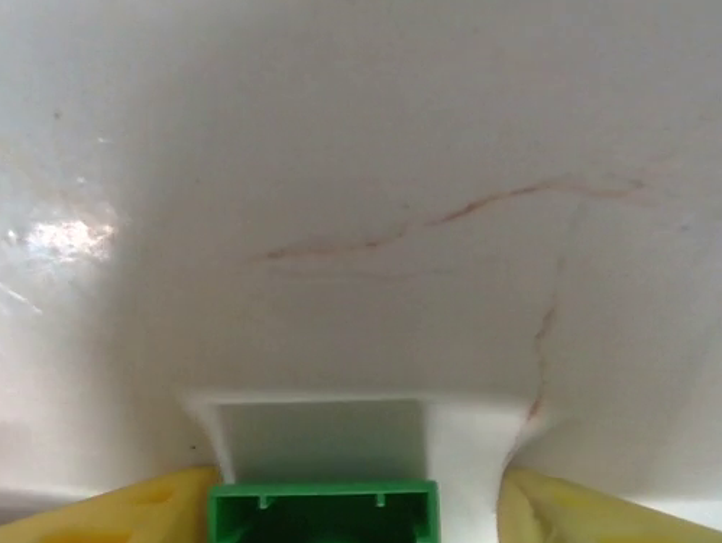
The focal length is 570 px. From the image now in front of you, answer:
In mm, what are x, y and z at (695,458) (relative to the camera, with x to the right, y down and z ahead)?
(52, 29, 87)

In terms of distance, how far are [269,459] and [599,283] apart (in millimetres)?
55

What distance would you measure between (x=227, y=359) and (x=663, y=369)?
0.195 ft

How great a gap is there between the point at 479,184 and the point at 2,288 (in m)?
0.060

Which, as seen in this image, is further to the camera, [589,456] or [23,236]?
[589,456]

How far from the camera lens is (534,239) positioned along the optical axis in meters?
0.067

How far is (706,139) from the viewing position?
6.1 cm

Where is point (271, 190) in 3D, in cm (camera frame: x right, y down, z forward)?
(-1.0, -0.9, 6.4)

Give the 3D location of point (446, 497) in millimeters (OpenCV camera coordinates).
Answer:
(14, 37, 92)

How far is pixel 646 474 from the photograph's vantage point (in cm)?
8.9

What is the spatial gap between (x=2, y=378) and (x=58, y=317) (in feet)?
0.051

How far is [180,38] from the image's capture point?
0.055 meters

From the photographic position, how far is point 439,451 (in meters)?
0.086

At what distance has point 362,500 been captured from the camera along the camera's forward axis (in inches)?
3.33

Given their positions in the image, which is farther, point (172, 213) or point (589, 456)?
point (589, 456)

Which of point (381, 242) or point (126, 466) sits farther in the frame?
point (126, 466)

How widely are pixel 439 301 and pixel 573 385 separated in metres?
0.024

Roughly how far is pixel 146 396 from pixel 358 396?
3.0 centimetres

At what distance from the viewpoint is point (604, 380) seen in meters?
0.078

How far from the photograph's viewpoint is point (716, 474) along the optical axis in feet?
0.292

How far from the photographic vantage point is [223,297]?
7.1 cm
